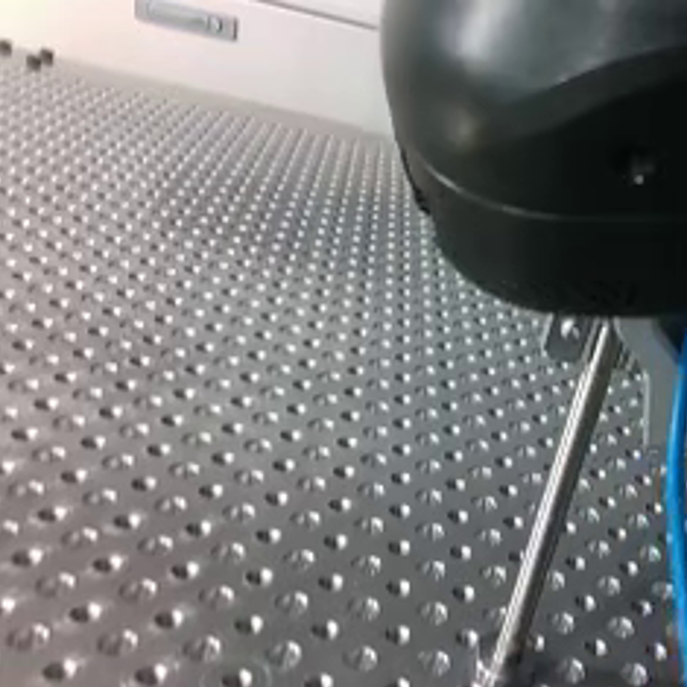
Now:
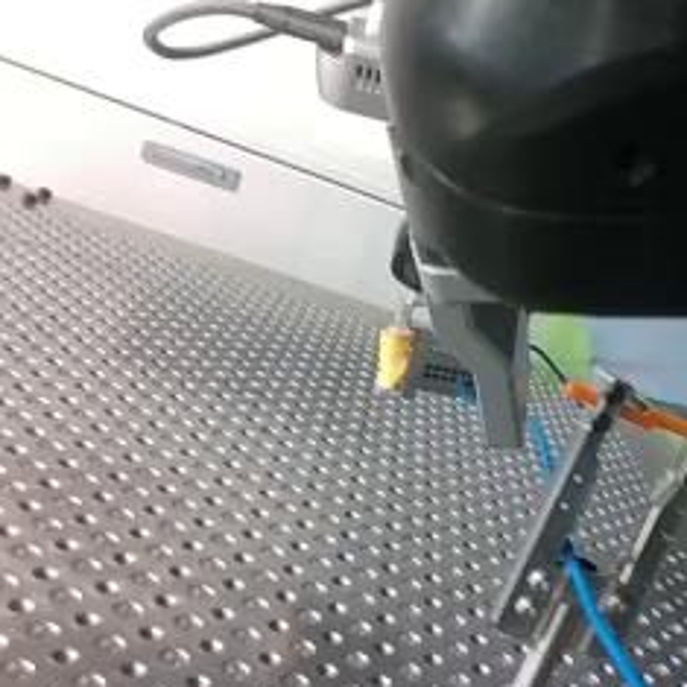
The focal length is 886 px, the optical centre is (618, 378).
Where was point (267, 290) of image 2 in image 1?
[285, 127]
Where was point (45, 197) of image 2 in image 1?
[48, 58]
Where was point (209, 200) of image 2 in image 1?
[209, 50]
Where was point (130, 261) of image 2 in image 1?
[144, 112]
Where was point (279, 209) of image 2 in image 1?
[285, 52]
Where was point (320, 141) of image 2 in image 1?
out of view
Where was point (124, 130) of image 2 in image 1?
out of view
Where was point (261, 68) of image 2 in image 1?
out of view
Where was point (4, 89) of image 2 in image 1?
out of view
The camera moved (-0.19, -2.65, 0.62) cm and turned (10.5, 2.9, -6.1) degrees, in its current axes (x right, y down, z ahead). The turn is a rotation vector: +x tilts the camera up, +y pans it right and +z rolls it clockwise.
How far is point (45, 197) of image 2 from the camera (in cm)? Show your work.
In image 1: (48, 58)
Lens distortion: small
With the camera's turn undone = (48, 58) rotated by (-10.5, -2.9, 6.1) degrees = (44, 166)
Disparity in y = 166 − 197 = -31 px
Pixels from centre = 166 − 378 = -212 px
Depth = (focal length × move down − pixels from centre × move ahead) / disparity = (886 × (-2.65) − (-212) × 0.62) / (-31) = (-2347.9 − (-131.44)) / (-31) = -2216.46 / (-31) = 71.5 cm
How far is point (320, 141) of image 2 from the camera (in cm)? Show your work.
In image 1: out of view, so can't triangulate
Depth by eye ≈ 121.1 cm
